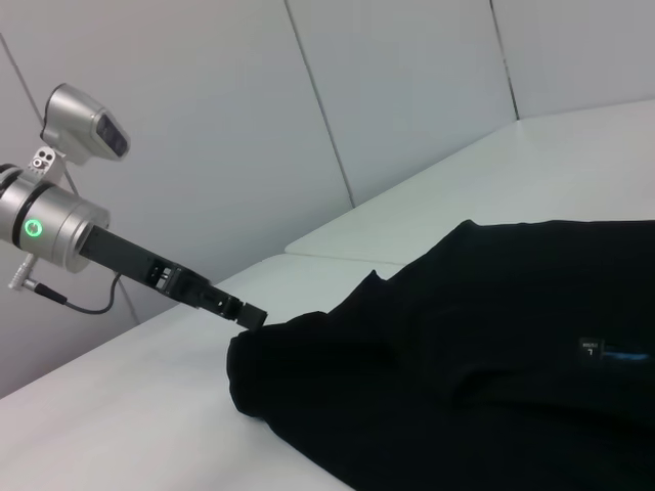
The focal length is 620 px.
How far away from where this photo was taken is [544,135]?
1.030 m

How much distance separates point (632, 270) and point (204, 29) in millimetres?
677

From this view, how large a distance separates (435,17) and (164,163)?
535 millimetres

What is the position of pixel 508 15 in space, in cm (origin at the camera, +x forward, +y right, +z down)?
(110.8, 30.9, -41.1)

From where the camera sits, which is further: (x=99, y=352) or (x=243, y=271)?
(x=243, y=271)

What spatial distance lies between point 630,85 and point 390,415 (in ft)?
2.665

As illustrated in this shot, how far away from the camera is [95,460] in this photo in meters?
0.517

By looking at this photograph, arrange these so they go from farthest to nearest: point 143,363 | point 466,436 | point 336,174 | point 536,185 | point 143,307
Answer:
point 336,174, point 143,307, point 536,185, point 143,363, point 466,436

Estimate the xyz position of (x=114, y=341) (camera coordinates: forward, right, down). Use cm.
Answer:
(79.2, -27.8, 11.9)

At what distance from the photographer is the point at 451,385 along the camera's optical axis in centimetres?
42.7

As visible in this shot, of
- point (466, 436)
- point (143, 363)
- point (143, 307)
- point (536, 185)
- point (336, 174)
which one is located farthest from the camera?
point (336, 174)

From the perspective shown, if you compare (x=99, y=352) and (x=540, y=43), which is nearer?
(x=99, y=352)

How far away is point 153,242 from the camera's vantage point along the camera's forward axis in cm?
91.2

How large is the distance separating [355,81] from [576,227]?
527 mm

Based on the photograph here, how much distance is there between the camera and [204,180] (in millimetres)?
934

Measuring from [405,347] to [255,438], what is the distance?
139 millimetres

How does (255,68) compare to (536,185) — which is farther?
(255,68)

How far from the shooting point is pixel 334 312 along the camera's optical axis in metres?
0.596

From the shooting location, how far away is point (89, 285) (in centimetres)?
88.0

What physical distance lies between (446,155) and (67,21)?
0.652 metres

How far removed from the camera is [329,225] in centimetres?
96.9

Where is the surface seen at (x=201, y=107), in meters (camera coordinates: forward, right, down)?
(0.918, -0.195, -0.206)

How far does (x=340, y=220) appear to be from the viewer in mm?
980
